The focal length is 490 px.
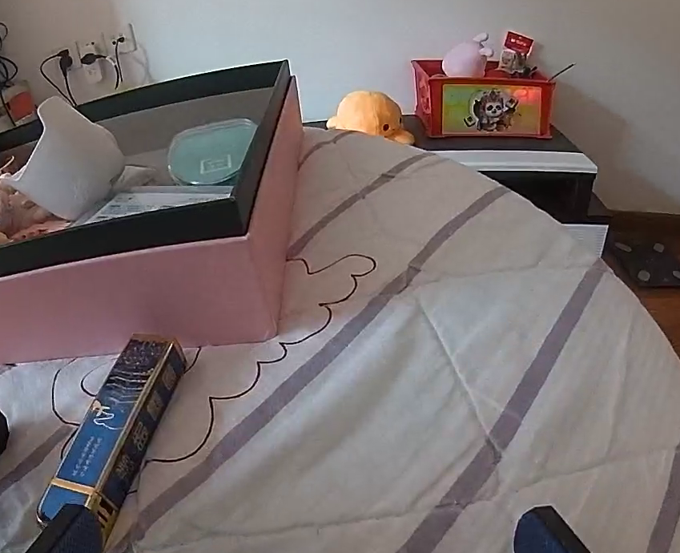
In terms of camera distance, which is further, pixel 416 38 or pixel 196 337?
pixel 416 38

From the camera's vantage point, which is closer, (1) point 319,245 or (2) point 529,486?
(2) point 529,486

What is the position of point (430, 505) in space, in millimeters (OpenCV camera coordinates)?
(26, 61, 122)

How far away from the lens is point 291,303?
201 mm

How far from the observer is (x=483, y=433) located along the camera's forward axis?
0.139 meters

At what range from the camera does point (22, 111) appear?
1.141 metres

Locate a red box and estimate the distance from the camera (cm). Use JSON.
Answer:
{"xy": [483, 103], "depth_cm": 113.4}

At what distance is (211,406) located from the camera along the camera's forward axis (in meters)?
0.158

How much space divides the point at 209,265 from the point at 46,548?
0.108m

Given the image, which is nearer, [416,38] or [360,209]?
[360,209]

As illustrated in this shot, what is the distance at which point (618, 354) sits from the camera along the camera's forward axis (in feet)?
0.526

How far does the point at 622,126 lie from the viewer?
4.464 ft

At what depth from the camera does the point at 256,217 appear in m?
0.175

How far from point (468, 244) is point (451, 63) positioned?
1084mm

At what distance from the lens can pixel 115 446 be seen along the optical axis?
13.4 cm

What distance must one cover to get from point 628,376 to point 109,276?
189 mm

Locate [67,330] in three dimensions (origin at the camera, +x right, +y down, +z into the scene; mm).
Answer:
(-111, 18, 180)

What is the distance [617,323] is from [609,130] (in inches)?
59.13
